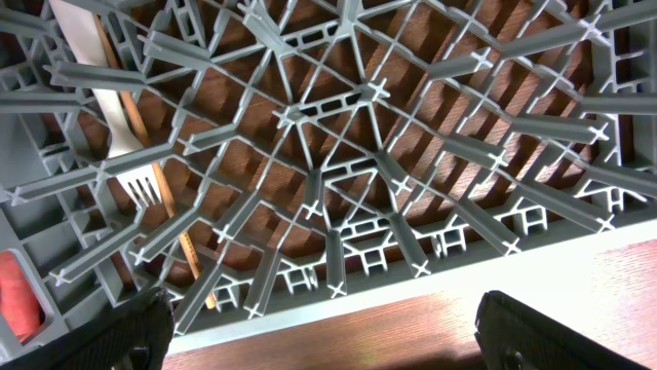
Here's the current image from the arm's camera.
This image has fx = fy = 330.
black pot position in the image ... black pot not visible
point-to-point distance the fork at (x=113, y=123)–the point at (x=458, y=187) ... 27.3 centimeters
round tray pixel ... not found
measured distance the point at (x=554, y=170) to the point at (x=365, y=45) ... 18.5 centimeters
rack grid pixel ... (x=339, y=175)
the point at (x=376, y=346) vs the point at (x=455, y=272) closest ... the point at (x=455, y=272)
